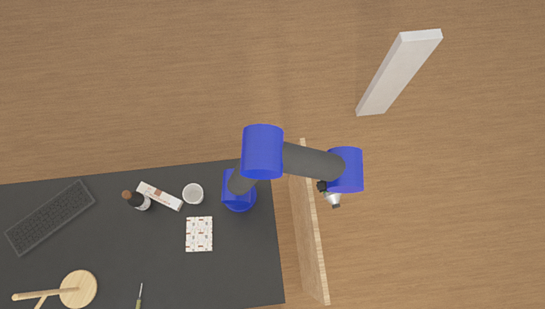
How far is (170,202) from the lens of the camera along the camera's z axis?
58.29 inches

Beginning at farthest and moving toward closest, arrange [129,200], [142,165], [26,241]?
[142,165] → [26,241] → [129,200]

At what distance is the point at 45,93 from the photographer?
2379 millimetres

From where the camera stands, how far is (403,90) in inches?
95.77

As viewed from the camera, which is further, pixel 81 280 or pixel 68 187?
pixel 68 187

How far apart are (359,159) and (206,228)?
0.737m

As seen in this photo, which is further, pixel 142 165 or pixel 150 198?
pixel 142 165

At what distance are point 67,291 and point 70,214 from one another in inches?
12.53

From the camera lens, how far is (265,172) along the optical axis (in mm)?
891

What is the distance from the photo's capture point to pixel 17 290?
1.406 metres

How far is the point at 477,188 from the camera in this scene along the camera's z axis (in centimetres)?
223.7

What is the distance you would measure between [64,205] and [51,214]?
2.49 inches

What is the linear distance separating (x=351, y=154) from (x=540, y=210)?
1881 mm

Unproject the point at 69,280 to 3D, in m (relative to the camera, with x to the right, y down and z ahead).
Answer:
(-0.805, 0.500, 1.406)

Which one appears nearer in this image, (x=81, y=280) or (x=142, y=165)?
(x=81, y=280)

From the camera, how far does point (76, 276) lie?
1411 mm

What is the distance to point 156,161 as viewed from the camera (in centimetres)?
225.3

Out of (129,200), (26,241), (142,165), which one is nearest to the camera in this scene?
(129,200)

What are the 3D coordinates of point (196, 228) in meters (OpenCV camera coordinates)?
(-0.312, 0.306, 1.466)

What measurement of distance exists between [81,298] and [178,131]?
1175mm

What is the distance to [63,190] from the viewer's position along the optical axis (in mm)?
1511

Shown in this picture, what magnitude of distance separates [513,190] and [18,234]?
8.771ft

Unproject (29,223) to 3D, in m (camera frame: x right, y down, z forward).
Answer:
(-1.003, 0.283, 1.469)
